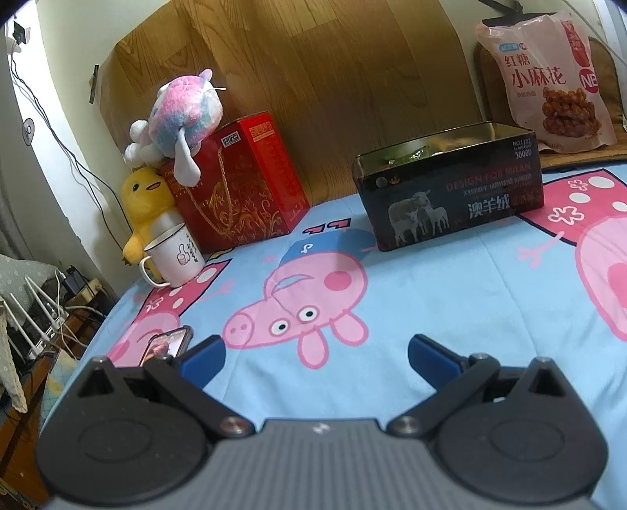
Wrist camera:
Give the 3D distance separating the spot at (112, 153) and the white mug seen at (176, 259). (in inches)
16.8
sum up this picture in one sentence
A black gripper faces a table with a blue cartoon-pig cloth, holding a mug, a phone, a red box, plush toys, an open black box and a pink snack bag.
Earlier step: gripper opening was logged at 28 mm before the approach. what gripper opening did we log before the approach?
The logged gripper opening was 28 mm.
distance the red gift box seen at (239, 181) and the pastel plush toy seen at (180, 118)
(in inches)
5.7
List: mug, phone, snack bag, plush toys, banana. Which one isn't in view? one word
Banana
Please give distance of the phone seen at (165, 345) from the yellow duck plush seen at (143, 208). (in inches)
11.6
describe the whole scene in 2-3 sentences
A table covered with a light blue cartoon-pig cloth is seen from behind a black and grey gripper. On the left are a white mug, a phone, a red box and plush toys, with an open black box and a pink snack bag to the right. A wooden panel stands behind them, and there are cables and a white rack at the far left.
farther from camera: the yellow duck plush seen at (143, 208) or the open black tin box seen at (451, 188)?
yellow duck plush
